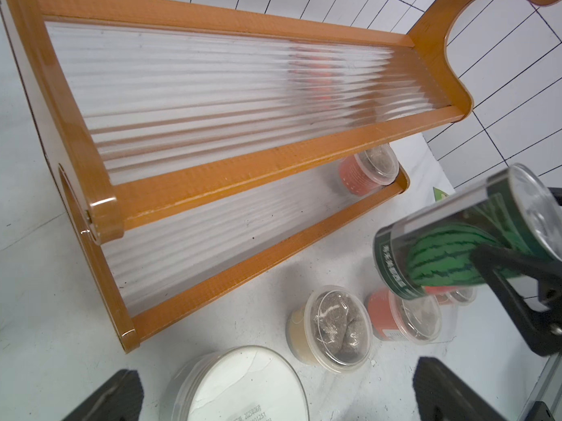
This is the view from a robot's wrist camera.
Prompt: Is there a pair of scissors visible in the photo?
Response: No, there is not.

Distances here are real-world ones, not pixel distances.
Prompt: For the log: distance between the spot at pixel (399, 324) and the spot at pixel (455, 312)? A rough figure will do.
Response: around 225 millimetres

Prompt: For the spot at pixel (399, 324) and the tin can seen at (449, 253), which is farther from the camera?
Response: the spot at pixel (399, 324)

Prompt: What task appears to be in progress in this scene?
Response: A gripper appears to be moving a container near a small rack, possibly to place it on a shelf.

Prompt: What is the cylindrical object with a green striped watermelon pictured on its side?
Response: It is a can with a watermelon design.

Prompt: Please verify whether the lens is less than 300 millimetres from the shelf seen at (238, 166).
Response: yes

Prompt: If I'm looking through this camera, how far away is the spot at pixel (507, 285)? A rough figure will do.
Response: around 173 millimetres

